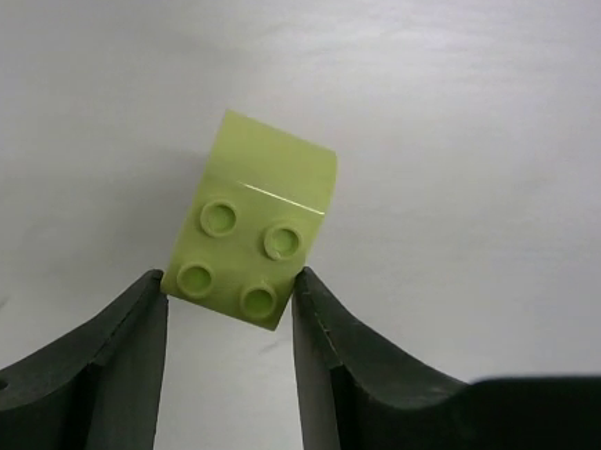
Query: Which is the more distant of pixel (296,304) and pixel (163,396)?
Result: It would be pixel (163,396).
Query: Which of pixel (28,381) and pixel (550,100) is at the front, depth-wise?
Result: Pixel (28,381) is closer.
Query: depth of pixel (184,282)
Result: Roughly 12.9 cm from the viewpoint.
Query: What's the range from the camera to pixel (525,28)?
Result: Looks like 21.2 cm.
Query: Work out how far pixel (224,400) is from the camera's viewpoint.
Result: The camera is 22.5 cm from pixel (224,400).
